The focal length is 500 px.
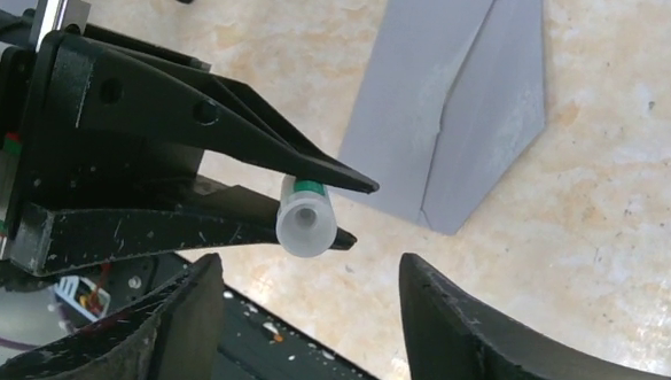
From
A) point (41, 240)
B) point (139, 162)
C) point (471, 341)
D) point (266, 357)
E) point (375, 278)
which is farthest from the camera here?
point (266, 357)

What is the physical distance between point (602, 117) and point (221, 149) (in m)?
0.339

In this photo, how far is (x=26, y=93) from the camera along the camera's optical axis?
13.5 cm

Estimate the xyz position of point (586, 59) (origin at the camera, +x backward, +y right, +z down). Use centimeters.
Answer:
(-39.9, 20.1, -10.4)

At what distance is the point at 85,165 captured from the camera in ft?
0.493

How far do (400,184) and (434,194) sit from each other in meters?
0.032

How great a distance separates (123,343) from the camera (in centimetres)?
7.9

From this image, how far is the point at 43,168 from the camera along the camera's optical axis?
0.450 ft

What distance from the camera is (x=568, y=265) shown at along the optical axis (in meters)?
0.398

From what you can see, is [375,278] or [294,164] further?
[375,278]

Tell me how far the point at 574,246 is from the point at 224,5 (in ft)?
1.388

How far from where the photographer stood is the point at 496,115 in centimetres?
41.2

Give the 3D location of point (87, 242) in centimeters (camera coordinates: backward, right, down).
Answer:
(-14.7, -7.5, 1.6)

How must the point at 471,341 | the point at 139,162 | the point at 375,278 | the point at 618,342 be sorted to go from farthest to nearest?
the point at 375,278 > the point at 618,342 > the point at 139,162 > the point at 471,341

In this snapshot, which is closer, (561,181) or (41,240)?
(41,240)

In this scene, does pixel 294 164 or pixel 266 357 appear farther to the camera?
pixel 266 357

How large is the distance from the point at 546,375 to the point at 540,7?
416mm

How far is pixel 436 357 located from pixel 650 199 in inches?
13.88

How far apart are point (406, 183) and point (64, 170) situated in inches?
13.38

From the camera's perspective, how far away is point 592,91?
396 mm

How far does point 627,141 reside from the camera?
38.5 centimetres

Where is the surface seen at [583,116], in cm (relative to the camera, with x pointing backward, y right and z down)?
(-39.8, 19.7, -5.8)

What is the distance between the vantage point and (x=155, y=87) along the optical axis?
0.143 meters
